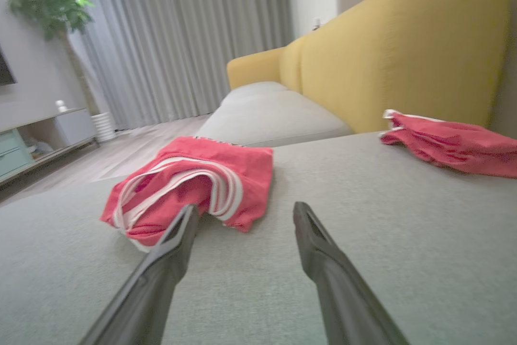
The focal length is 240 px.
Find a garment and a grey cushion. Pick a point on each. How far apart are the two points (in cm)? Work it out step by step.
Garment: at (207, 173), depth ≈ 23.0 cm
Grey cushion: at (266, 116), depth ≈ 87.1 cm
Gap across the image ≈ 28.8 cm
Depth gap = 87.1 − 23.0 = 64.1 cm
Distance = √(gap across the image² + depth gap²) = √(28.8² + 64.1²) = 70.3 cm
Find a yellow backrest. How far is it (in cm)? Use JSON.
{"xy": [407, 54], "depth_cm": 54.0}
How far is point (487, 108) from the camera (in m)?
0.582
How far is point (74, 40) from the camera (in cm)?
322.0
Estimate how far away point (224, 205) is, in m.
0.249
